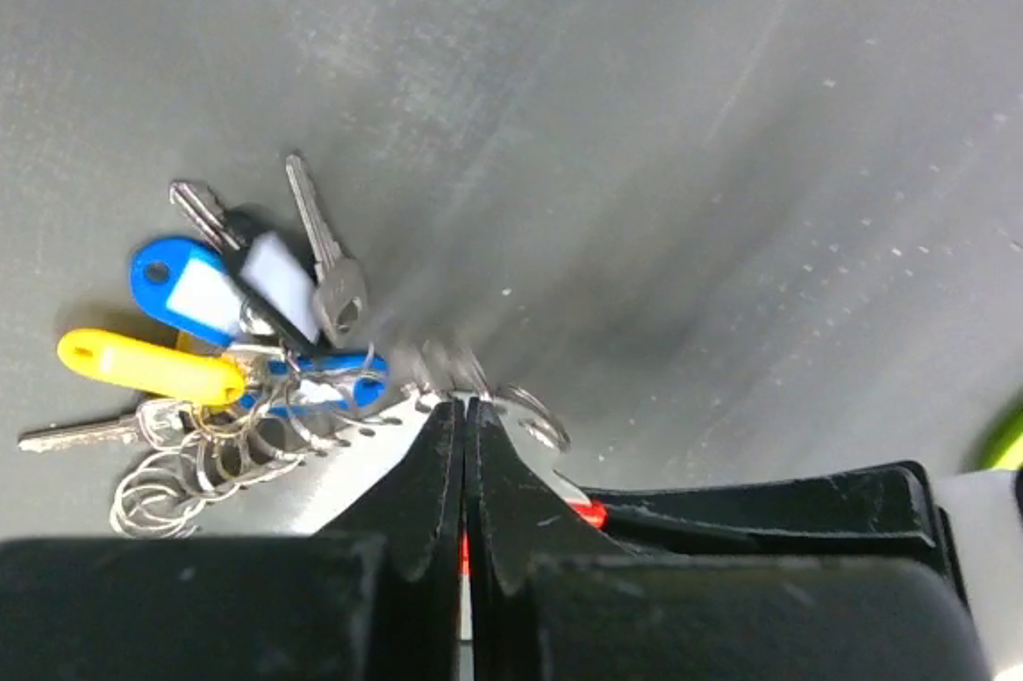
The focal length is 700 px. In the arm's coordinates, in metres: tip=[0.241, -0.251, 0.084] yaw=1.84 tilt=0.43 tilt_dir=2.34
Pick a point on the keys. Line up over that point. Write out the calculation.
Keys: at (219, 317)
Going straight down, the gripper lands at: (373, 250)
Error right in the image ≈ -0.046 m
Error up in the image ≈ -0.008 m
Image right, in the arm's axes = (cos(yaw), sin(yaw)) = (cos(1.84), sin(1.84)) = (-0.266, 0.964)
Image up, in the arm's axes = (-sin(yaw), cos(yaw)) = (-0.964, -0.266)
Move = error right × image right + error up × image up = -0.046 × (-0.266, 0.964) + (-0.008) × (-0.964, -0.266) = (0.020, -0.042) m
Goal = tip + move = (0.241, -0.251) + (0.020, -0.042) = (0.261, -0.293) m
Length of the move = √(0.020² + (-0.042)²) = 0.047 m
Lined up to begin with (within 0.02 m)? 0.047 ≥ 0.02, so no
